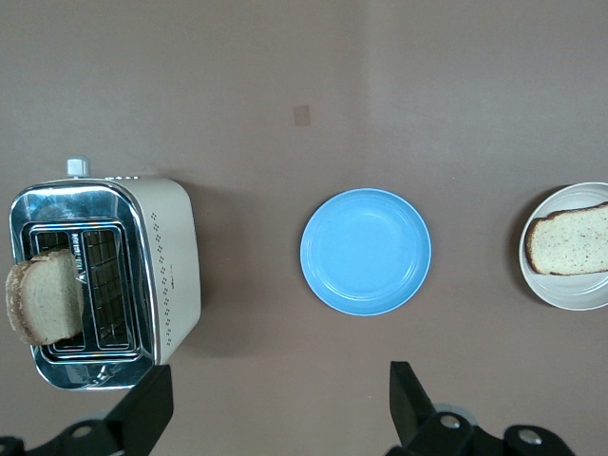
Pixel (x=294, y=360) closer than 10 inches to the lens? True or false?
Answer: False.
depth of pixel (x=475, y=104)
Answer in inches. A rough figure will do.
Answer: 21 inches.
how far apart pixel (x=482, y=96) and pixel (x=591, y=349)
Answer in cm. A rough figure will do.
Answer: About 45 centimetres.
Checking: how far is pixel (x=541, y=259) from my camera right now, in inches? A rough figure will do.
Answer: Looks like 22 inches.
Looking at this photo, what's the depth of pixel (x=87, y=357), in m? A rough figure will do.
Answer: 0.43 metres or so.
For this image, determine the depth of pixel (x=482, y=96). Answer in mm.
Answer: The depth is 541 millimetres.
